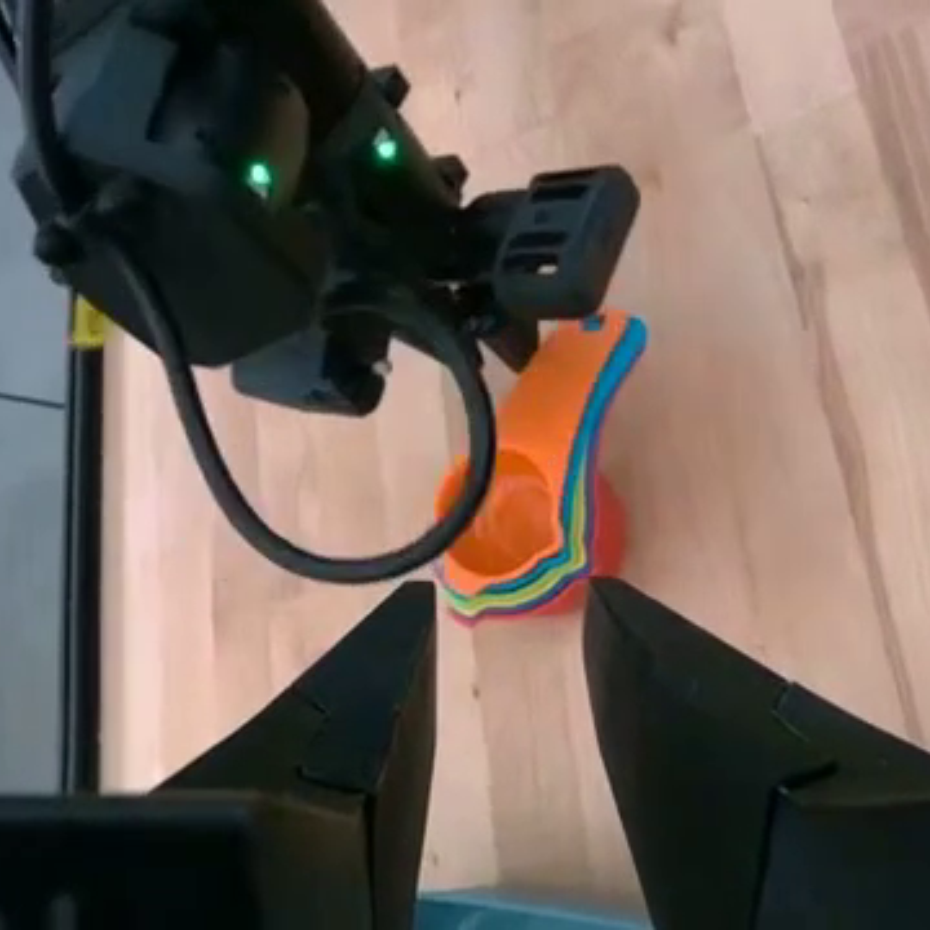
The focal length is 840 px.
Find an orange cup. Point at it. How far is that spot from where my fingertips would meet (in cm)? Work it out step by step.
Where the fingertips would meet: pixel (518, 619), depth ≈ 11.0 cm
Orange cup: pixel (541, 541), depth ≈ 35.5 cm
Forward = object depth − fingertip depth = 35.5 − 11.0 = 24.5 cm
Right of the fingertips ≈ 3.3 cm
Down from the fingertips ≈ 1.0 cm
Total distance = √(forward² + right² + down²) = √(24.5² + 3.3² + 1.0²) = 24.7 cm
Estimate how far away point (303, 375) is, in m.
0.273
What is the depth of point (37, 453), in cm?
234.6
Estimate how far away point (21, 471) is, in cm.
237.7
